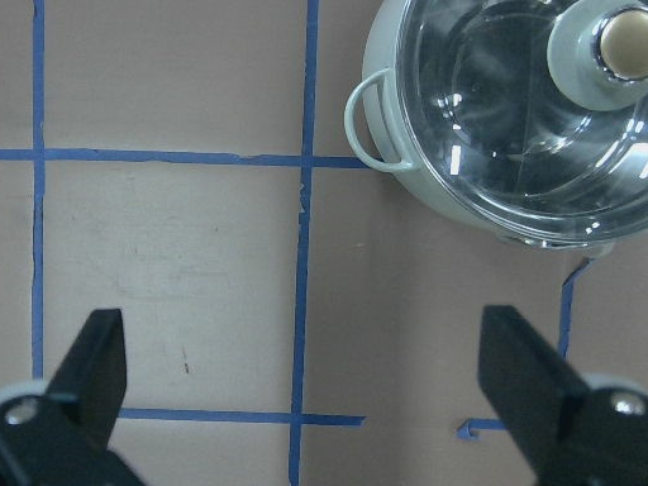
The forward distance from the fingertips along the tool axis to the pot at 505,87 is 30cm.
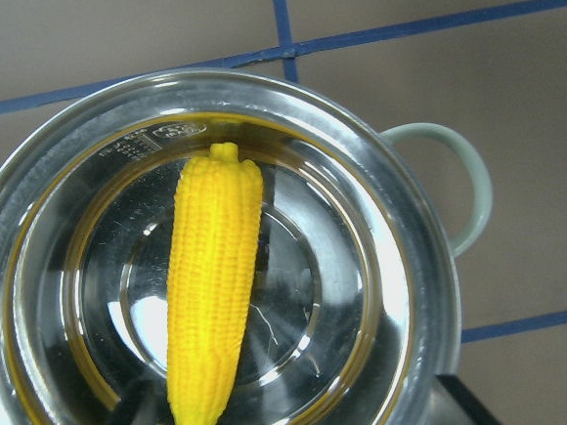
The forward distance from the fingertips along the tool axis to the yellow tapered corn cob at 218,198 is 9cm.
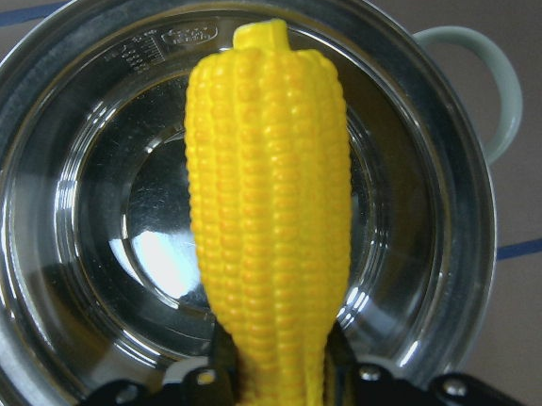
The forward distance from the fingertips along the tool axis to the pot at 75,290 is 9cm.
